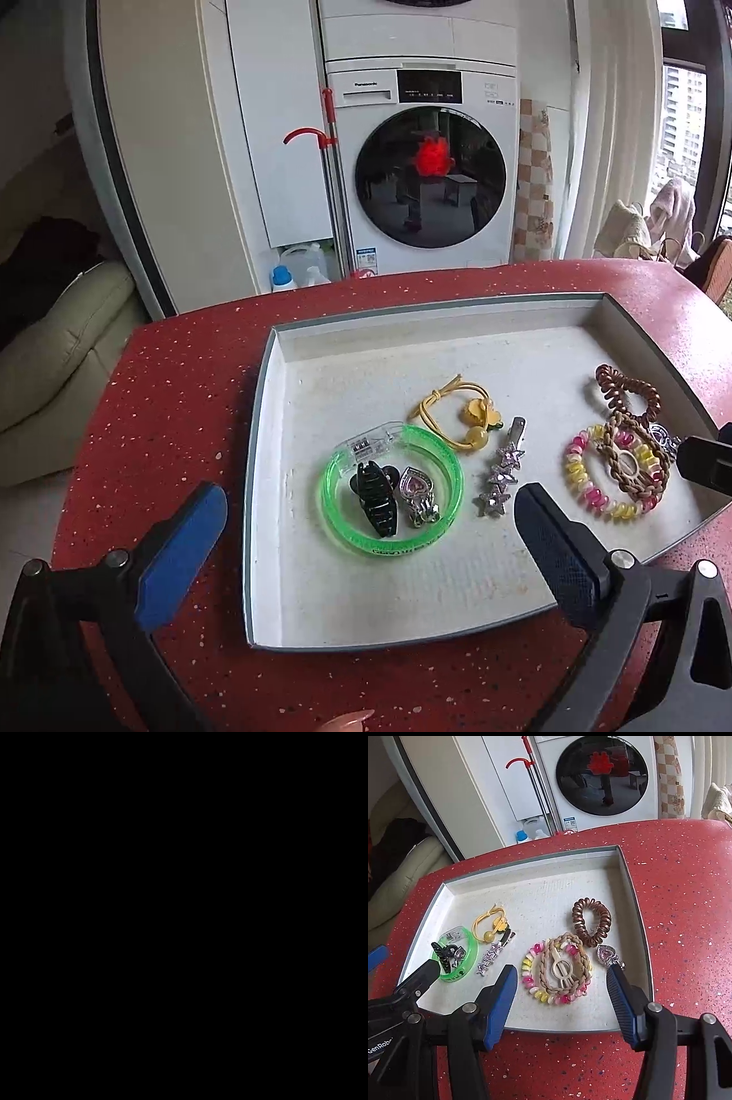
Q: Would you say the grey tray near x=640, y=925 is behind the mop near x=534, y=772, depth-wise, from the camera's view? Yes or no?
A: no
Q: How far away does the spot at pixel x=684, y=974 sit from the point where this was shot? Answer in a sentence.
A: Judging by eye, the spot at pixel x=684, y=974 is 14.9 cm from the camera.
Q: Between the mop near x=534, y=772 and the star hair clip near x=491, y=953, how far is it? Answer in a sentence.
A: In the real scene, the star hair clip near x=491, y=953 and the mop near x=534, y=772 are separated by 83.1 cm, point to point.
